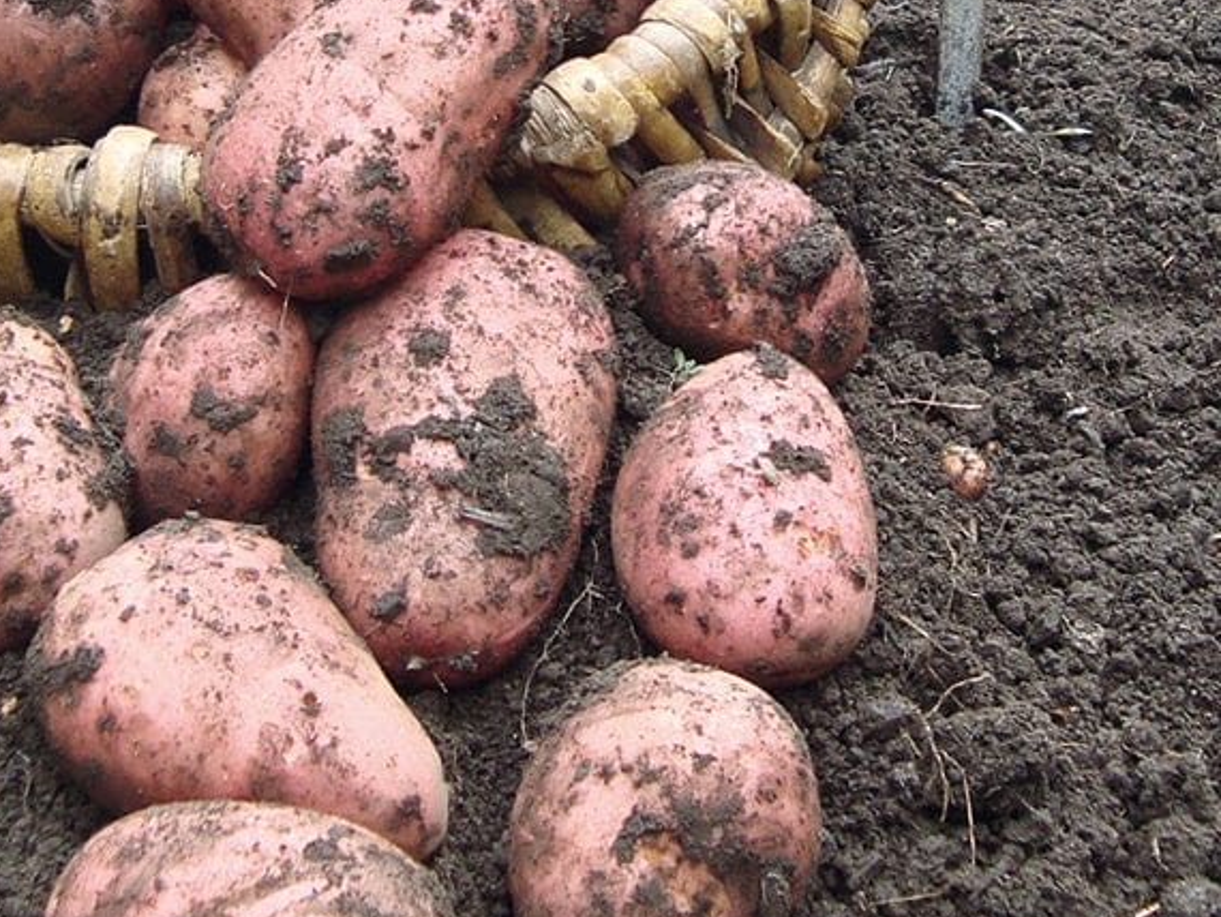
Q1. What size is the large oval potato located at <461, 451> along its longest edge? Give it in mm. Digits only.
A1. 120

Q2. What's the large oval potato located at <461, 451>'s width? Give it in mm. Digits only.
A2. 76

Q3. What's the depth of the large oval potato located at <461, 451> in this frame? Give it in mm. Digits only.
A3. 696

